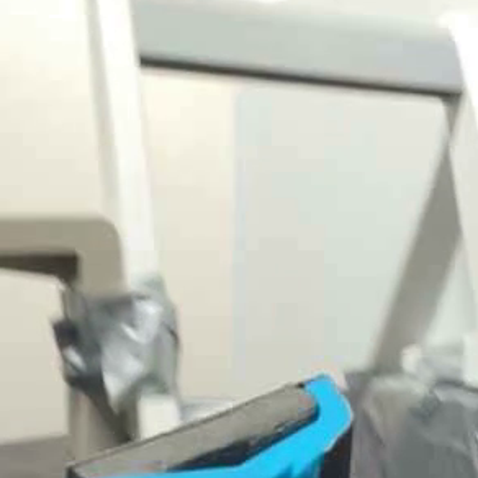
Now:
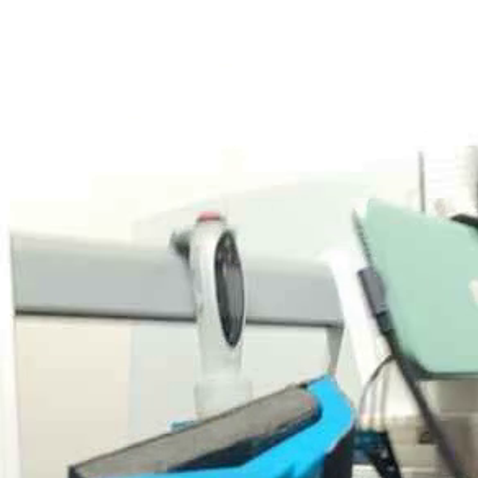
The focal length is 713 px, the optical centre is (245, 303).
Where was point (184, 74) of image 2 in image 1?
out of view
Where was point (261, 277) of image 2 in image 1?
[377, 41]
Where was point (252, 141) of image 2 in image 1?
out of view
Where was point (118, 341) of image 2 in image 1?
[216, 168]
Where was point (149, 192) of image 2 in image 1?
hidden
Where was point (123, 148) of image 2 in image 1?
out of view
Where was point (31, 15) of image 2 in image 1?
out of view
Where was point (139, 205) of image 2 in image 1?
hidden
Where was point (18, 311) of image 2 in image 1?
[143, 60]
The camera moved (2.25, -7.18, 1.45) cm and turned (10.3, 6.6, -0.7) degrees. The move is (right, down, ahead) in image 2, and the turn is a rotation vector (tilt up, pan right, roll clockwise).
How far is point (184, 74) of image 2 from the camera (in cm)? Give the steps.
Match in image 1: out of view, so can't triangulate
Depth ~ 124.0 cm
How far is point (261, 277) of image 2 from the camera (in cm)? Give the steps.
Match in image 1: (377, 41)
Lens distortion: small
Corrected for the turn = (377, 41) rotated by (-10.3, -6.6, 0.7) degrees = (291, 183)
Disparity in y = 183 - 277 = -94 px
Pixels from centre = 183 - 303 = -120 px
Depth = (focal length * move down - pixels from centre * move ahead) / disparity = (713 * (-7.18) - (-120) * 1.45) / (-94) = (-5119.34 - (-174)) / (-94) = -4945.34 / (-94) = 52.6 cm
